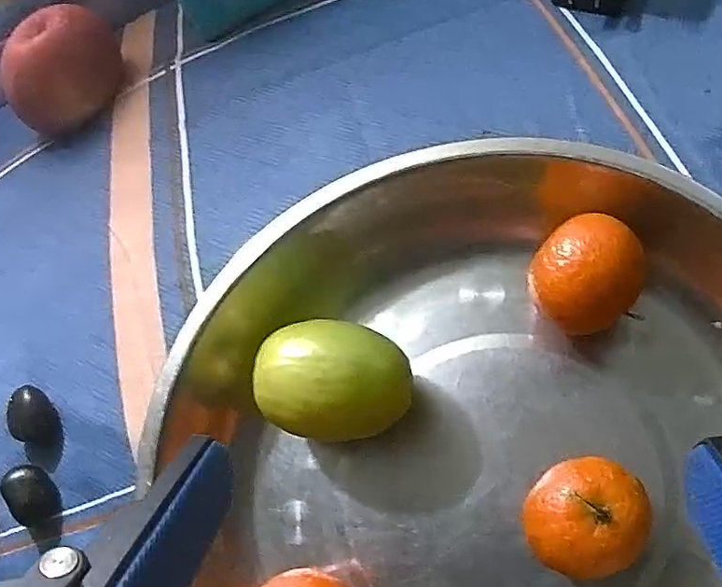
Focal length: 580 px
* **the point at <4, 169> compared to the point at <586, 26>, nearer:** point at <586, 26>
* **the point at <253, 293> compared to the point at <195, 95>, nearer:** point at <253, 293>
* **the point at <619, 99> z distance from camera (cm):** 22
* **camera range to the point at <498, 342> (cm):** 19
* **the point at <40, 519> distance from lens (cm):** 21
